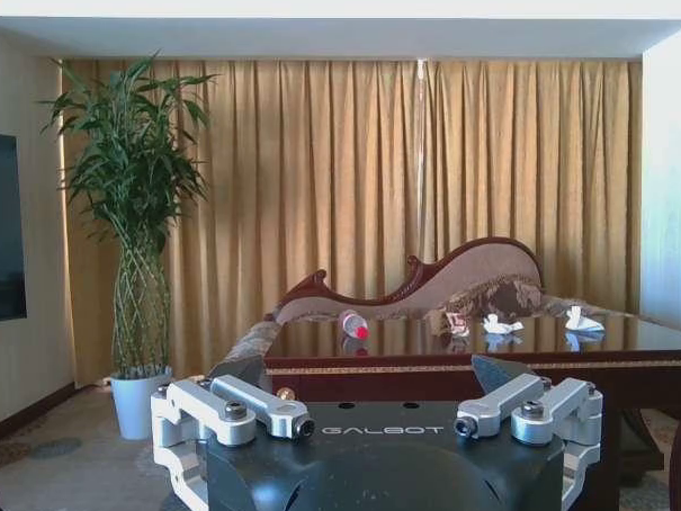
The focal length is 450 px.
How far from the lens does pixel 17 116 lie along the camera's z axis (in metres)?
2.67

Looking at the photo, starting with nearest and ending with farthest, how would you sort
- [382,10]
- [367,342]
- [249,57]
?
[367,342], [382,10], [249,57]

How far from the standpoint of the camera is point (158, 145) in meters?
2.51

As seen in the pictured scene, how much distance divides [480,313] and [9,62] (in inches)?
120.85

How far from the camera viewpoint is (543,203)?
10.718 ft

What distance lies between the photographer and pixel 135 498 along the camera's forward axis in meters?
1.90

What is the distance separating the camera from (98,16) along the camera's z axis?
2341 mm

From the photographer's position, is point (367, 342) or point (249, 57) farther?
point (249, 57)

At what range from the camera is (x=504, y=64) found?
3236 mm

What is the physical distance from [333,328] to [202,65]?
2.56 m

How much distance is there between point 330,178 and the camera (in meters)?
3.20

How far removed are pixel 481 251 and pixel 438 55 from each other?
1.39 m

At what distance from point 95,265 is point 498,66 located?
324.4 cm

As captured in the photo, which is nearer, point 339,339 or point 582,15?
point 339,339

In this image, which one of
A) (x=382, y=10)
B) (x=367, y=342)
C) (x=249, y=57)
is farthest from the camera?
(x=249, y=57)

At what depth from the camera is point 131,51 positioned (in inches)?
112.27

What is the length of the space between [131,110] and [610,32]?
9.189 feet

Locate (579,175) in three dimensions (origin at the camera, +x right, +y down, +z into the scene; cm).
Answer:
(176.7, -59.7, 325.1)

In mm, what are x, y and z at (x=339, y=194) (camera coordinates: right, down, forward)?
(-8, -441, 3200)

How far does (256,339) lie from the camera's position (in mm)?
2196

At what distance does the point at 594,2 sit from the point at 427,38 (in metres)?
0.91

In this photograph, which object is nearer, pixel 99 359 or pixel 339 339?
pixel 339 339

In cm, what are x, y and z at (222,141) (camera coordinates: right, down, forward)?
(-84.0, -81.2, 316.6)
